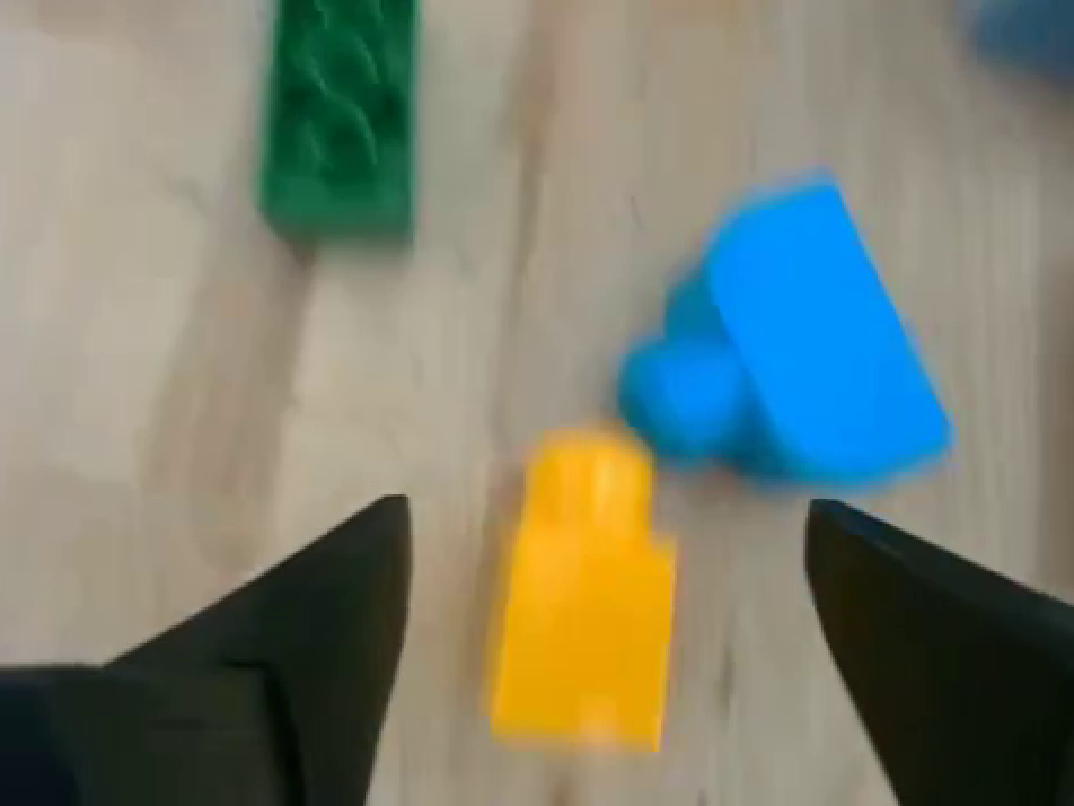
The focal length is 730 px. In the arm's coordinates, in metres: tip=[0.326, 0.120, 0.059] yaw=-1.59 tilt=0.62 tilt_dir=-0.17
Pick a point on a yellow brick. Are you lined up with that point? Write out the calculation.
Yellow brick: pixel (585, 585)
Spot straight below the gripper: (595, 537)
Offset right in the image ≈ -0.002 m
Offset up in the image ≈ -0.008 m
Image right, in the arm's axes = (cos(yaw), sin(yaw)) = (cos(-1.59), sin(-1.59)) = (-0.019, -1.000)
Image up, in the arm's axes = (-sin(yaw), cos(yaw)) = (1.000, -0.019)
Move = offset right · image right + offset up · image up = -0.002 · (-0.019, -1.000) + (-0.008) · (1.000, -0.019) = (-0.008, 0.002) m
Goal = tip + move = (0.326, 0.120) + (-0.008, 0.002) = (0.318, 0.122) m
Length of the move = √((-0.008)² + 0.002²) = 0.008 m
Lined up (within 0.02 m)? 0.008 < 0.02, so yes
